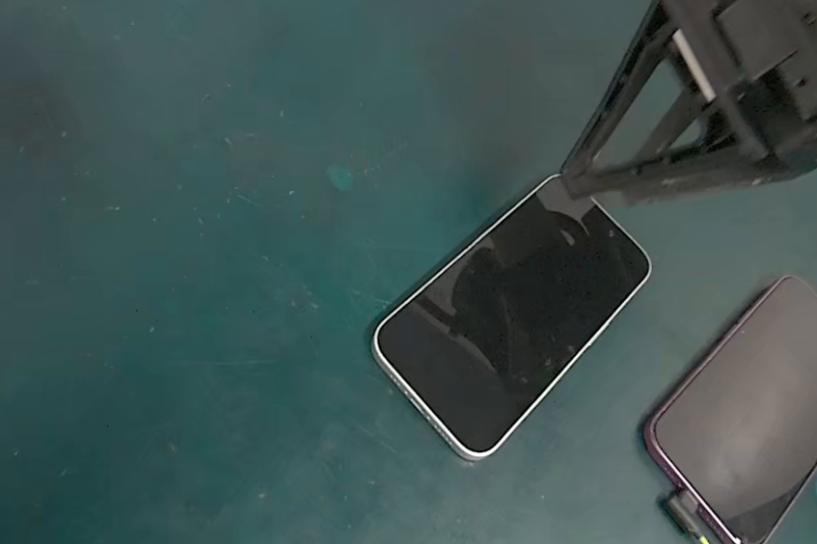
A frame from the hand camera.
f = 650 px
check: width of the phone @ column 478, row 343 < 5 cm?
No
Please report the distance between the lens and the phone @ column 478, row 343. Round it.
Close to 30 cm.
